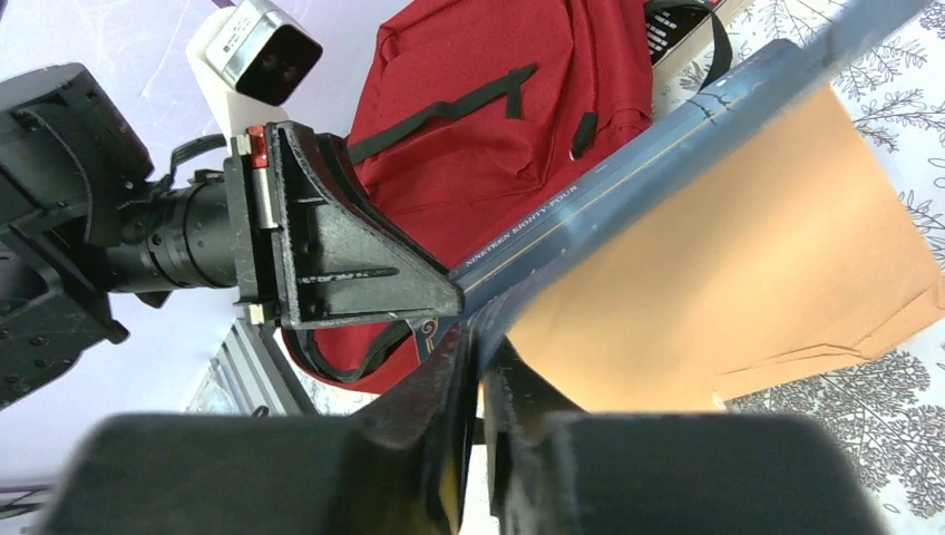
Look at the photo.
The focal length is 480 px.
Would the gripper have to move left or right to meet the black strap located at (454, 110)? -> I'd say left.
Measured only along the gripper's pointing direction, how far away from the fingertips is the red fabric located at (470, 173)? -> About 0.240 meters.
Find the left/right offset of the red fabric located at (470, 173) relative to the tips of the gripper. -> Should be 0.005 meters left.
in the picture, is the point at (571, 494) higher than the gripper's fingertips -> No.
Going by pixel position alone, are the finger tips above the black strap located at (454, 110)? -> No.
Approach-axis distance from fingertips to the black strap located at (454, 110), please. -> Close to 0.326 meters.
